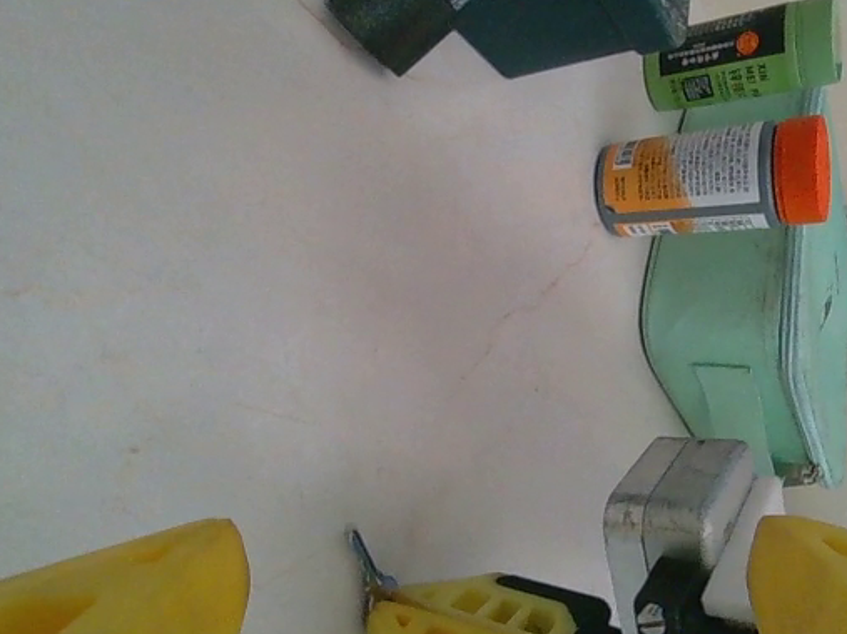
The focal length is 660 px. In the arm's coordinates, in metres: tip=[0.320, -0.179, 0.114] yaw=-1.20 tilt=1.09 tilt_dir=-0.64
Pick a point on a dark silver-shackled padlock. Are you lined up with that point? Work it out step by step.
Dark silver-shackled padlock: pixel (390, 7)
Where the gripper would land if lowered vertically: (122, 477)
Error right in the picture: about 0.065 m
Error up in the picture: about 0.127 m
Picture right, in the arm's axes = (cos(yaw), sin(yaw)) = (cos(-1.20), sin(-1.20)) = (0.362, -0.932)
Picture up, in the arm's axes = (-sin(yaw), cos(yaw)) = (0.932, 0.362)
Move = error right * picture right + error up * picture up = 0.065 * (0.362, -0.932) + 0.127 * (0.932, 0.362) = (0.142, -0.015) m
New position = tip + move = (0.320, -0.179) + (0.142, -0.015) = (0.462, -0.194) m
Length of the move = sqrt(0.142^2 + (-0.015)^2) = 0.143 m
Lined up (within 0.02 m)? 0.143 >= 0.02, so no
